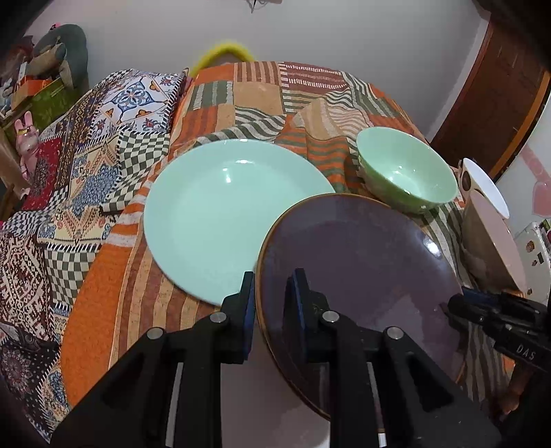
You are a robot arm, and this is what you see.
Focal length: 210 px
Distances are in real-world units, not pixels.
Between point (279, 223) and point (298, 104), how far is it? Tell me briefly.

The distance separating point (298, 104) and point (279, 223) is roughly 42.8 centimeters.

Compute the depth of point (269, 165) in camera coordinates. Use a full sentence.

Seen from the camera, point (269, 165) lies at a depth of 22.5 centimeters.

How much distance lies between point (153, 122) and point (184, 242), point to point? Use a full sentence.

The actual distance between point (153, 122) and point (184, 242) is close to 35.1 centimeters.

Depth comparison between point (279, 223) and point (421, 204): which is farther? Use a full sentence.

Of point (279, 223) and point (421, 204), the one farther from the camera is point (421, 204).

